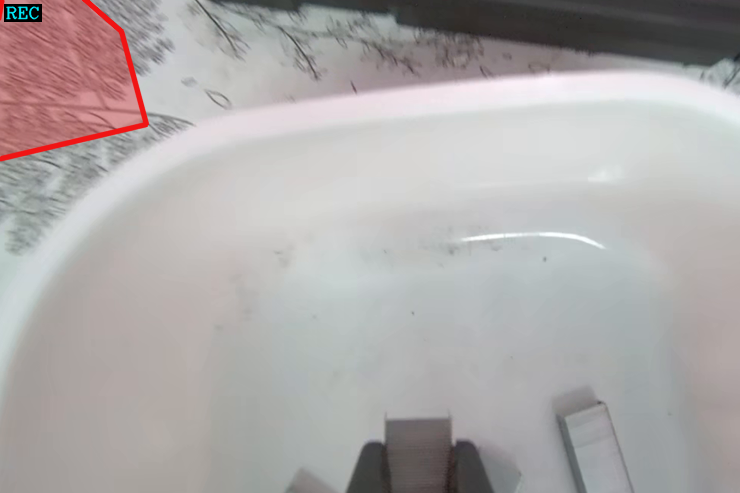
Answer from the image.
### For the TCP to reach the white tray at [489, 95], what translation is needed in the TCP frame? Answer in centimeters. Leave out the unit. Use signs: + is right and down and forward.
[+1.4, -5.7, +3.3]

